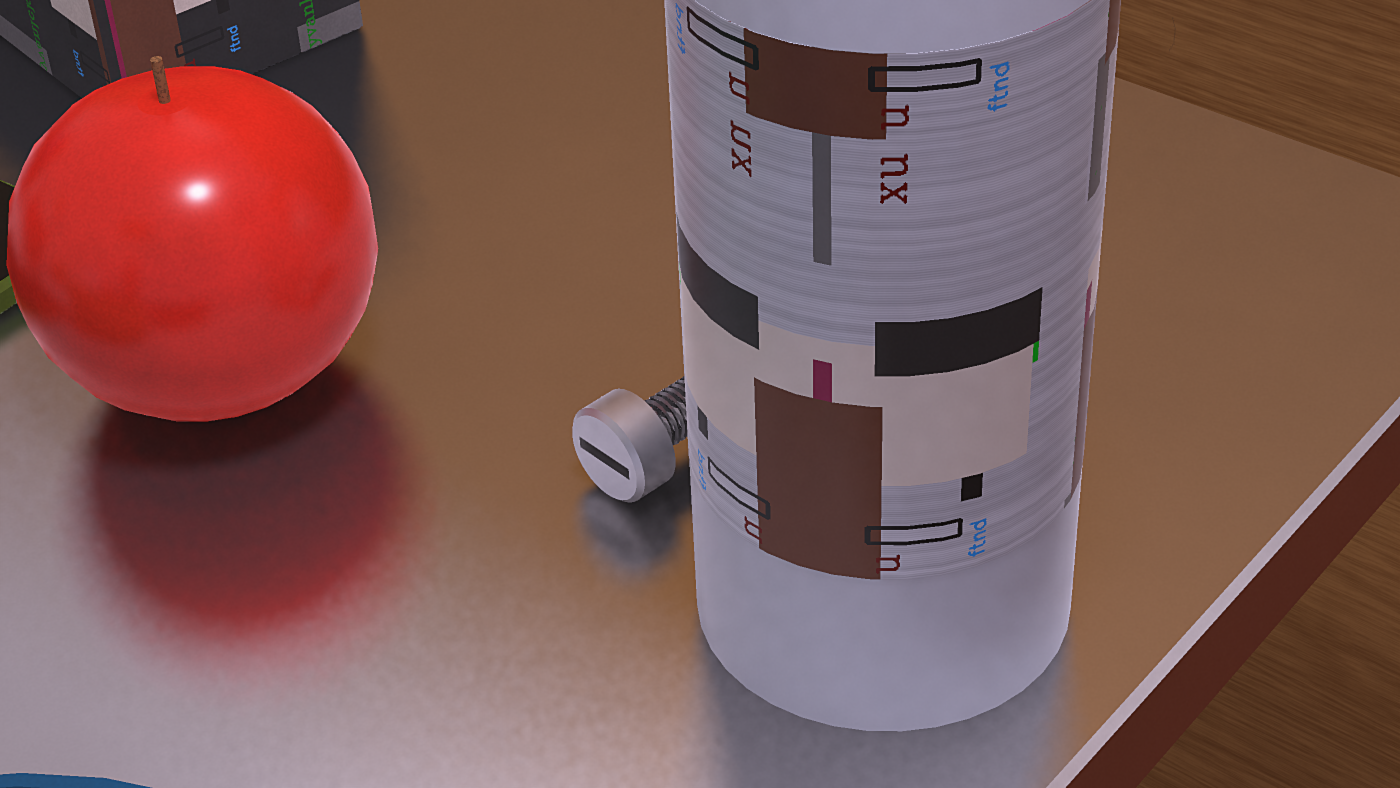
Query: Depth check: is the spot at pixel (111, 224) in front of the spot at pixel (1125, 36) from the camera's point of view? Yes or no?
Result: yes
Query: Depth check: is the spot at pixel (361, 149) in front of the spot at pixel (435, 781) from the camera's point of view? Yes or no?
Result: no
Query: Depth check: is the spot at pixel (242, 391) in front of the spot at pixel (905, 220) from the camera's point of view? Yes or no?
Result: no
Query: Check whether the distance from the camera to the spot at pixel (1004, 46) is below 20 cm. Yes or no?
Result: no
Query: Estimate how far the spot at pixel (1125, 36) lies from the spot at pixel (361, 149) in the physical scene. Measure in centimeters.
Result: 25.0 cm
